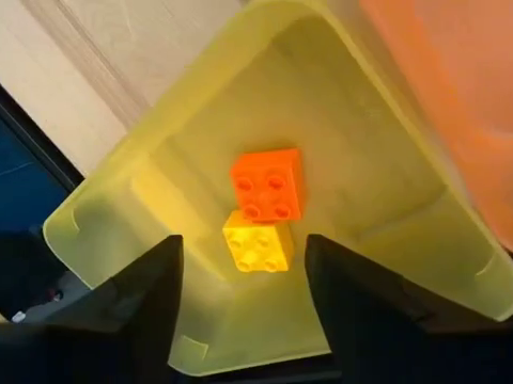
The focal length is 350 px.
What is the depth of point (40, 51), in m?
0.215
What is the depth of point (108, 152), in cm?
23.9
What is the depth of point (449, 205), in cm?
16.0
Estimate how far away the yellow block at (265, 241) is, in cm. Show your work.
Actual size ≈ 3.8 cm
Edges: (226, 241), (292, 241)
Size in pixels = 292 − 226 = 66 px
Distance = focal length × actual size / size in pixels = 350 × 3.8 / 66 = 20.2 cm
